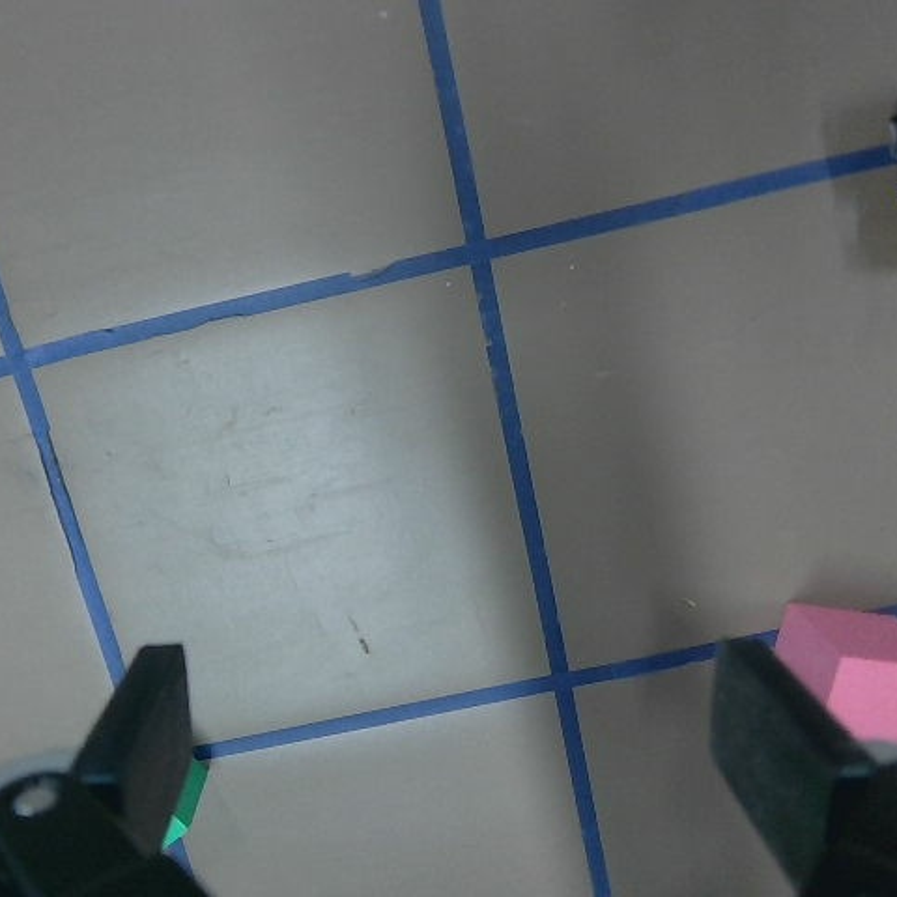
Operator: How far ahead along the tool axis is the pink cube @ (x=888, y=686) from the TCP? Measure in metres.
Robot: 0.236 m
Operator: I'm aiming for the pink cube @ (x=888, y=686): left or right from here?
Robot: right
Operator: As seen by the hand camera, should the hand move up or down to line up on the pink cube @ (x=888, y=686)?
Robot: down
